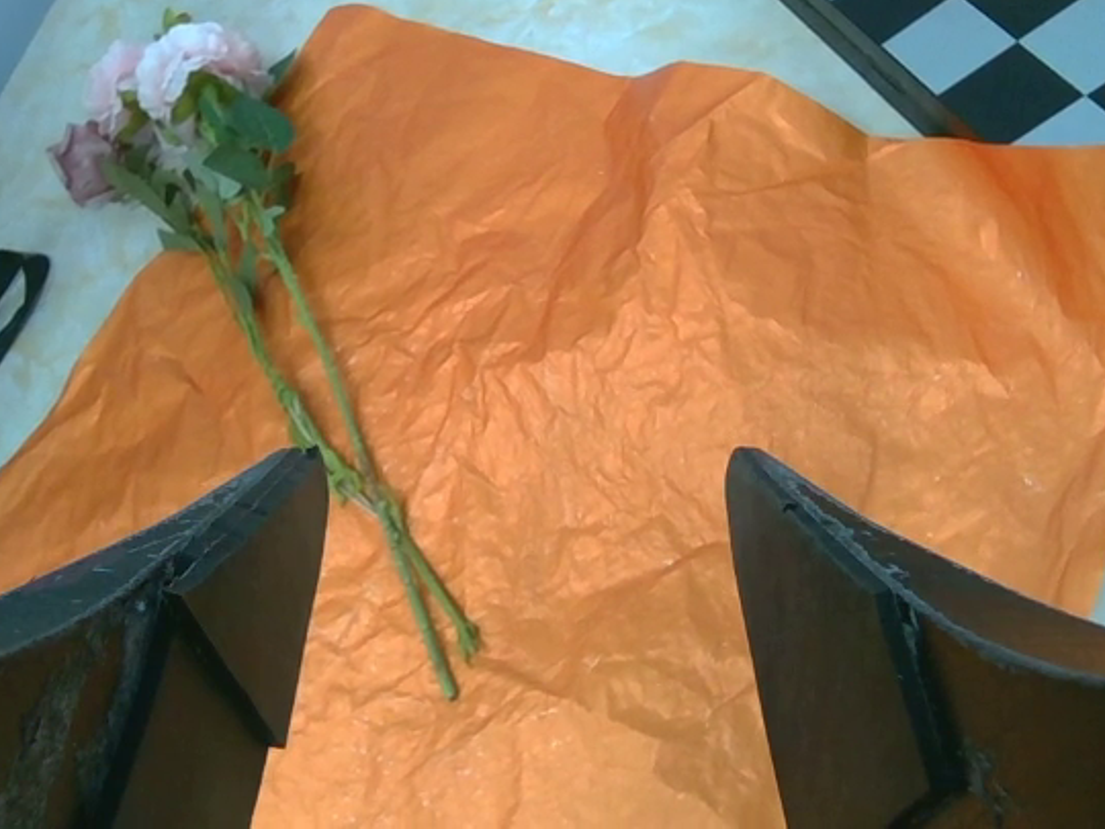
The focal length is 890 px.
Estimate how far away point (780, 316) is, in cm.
34.9
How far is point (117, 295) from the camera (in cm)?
56.3
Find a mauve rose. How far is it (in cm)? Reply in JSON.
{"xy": [80, 152], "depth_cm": 58.1}
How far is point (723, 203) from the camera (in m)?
0.372
